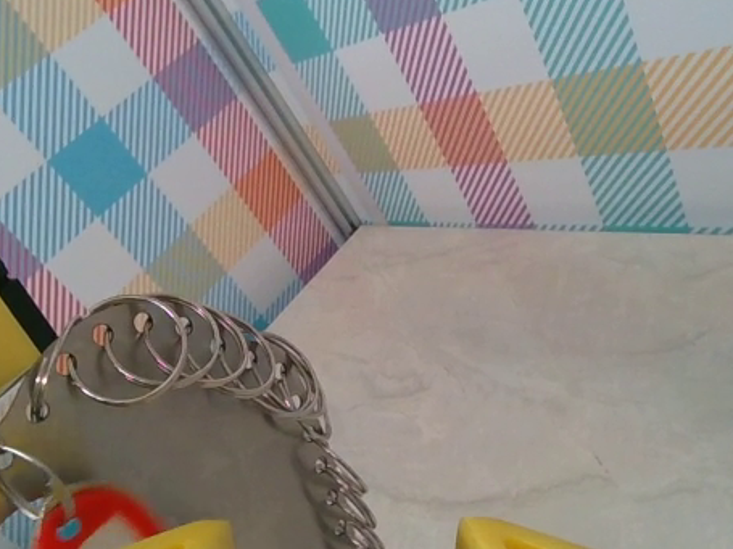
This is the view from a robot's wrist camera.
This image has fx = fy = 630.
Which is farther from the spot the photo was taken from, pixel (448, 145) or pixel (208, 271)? Pixel (208, 271).
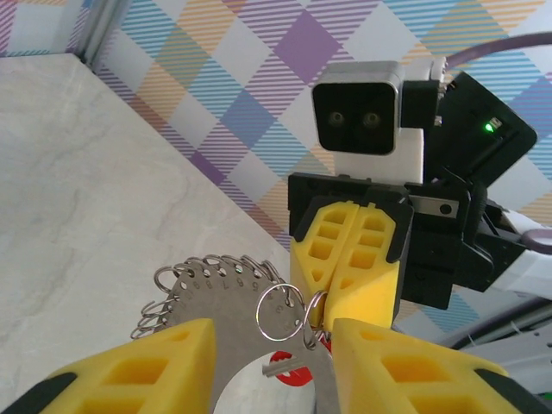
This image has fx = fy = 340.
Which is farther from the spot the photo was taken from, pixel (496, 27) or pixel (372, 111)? Pixel (496, 27).
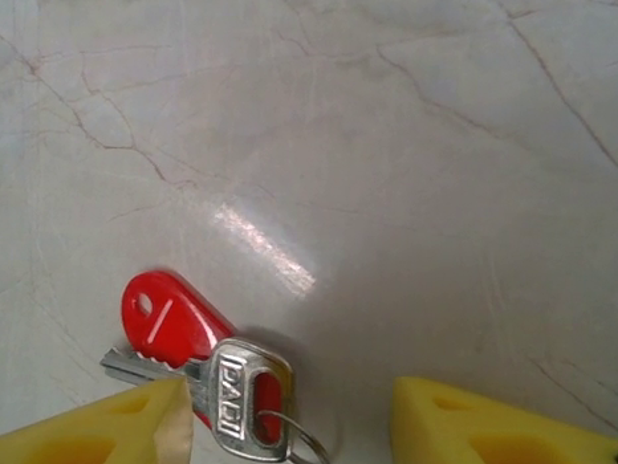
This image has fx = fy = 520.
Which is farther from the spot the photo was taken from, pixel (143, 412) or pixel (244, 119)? Pixel (244, 119).
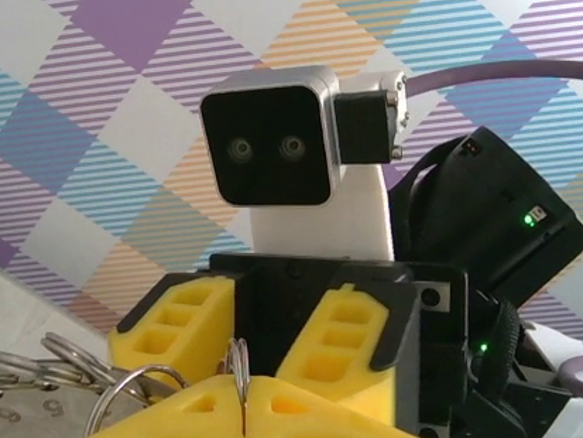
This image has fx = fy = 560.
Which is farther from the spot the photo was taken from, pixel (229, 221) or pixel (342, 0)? Pixel (229, 221).
